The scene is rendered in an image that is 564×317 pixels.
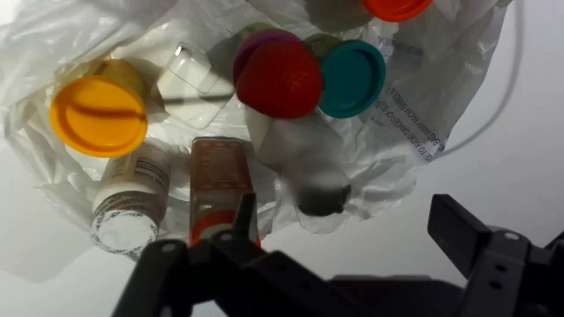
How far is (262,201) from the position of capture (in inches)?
10.67

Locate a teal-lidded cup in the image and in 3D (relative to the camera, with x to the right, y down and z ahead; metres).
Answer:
[352, 79], at (0.044, -0.052, 0.206)

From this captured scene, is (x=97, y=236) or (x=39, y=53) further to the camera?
(x=97, y=236)

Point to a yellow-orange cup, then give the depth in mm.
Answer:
(99, 116), 191 mm

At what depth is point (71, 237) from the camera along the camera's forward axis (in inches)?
11.91

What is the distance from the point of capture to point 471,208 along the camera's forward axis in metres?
0.416

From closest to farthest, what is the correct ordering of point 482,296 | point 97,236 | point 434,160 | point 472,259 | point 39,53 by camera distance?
point 482,296 → point 472,259 → point 39,53 → point 97,236 → point 434,160

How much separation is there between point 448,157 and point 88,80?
1.118ft

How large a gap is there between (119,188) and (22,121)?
0.068 m

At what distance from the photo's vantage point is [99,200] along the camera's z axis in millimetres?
205

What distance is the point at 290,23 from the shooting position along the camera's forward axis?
0.752ft

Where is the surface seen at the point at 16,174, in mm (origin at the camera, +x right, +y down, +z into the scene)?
(-211, 11, 255)

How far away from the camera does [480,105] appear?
0.323m

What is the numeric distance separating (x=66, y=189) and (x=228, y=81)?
14.3 centimetres

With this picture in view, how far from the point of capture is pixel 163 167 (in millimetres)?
245

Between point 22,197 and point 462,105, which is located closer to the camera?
point 462,105

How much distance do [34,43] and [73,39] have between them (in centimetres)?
1.9

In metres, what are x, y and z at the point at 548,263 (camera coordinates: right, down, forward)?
(0.089, 0.035, 0.109)

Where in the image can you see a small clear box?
[192,90]

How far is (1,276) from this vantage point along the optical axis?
310mm
